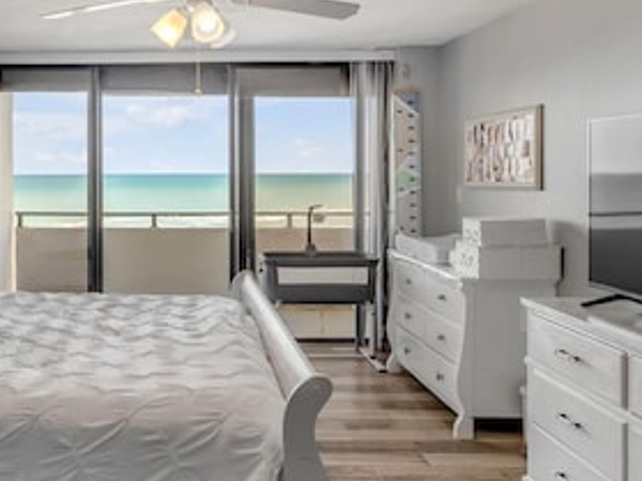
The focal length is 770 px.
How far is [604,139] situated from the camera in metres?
3.58

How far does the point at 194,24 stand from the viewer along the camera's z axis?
8.63 feet

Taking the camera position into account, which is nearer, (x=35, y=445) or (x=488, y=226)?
(x=35, y=445)

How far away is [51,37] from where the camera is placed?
200 inches

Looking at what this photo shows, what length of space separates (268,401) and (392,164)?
402 centimetres

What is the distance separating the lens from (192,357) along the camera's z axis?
2.81 meters

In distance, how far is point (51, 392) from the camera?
2.29m

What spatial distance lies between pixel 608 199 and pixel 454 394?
5.06 feet

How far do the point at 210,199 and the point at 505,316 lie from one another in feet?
10.7

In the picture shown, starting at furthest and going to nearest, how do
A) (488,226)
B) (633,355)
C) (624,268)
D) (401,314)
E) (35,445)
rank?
(401,314), (488,226), (624,268), (633,355), (35,445)

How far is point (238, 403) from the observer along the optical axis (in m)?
2.33

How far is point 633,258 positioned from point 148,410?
81.5 inches

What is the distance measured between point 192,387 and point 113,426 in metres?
0.29

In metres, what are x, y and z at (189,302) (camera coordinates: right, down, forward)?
(-0.68, 0.32, 3.91)

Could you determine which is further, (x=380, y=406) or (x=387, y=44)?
(x=387, y=44)

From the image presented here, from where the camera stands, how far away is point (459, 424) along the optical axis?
14.6 feet

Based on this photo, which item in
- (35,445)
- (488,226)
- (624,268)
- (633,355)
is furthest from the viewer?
(488,226)

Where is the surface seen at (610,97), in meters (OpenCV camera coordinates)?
(1.34, -0.69, 3.94)

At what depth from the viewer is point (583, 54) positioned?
4.18 meters

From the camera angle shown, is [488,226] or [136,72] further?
[136,72]

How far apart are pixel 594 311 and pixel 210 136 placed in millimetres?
3694

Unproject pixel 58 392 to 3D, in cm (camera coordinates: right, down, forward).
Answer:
(-81, 47, 229)

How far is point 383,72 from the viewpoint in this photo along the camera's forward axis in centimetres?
619
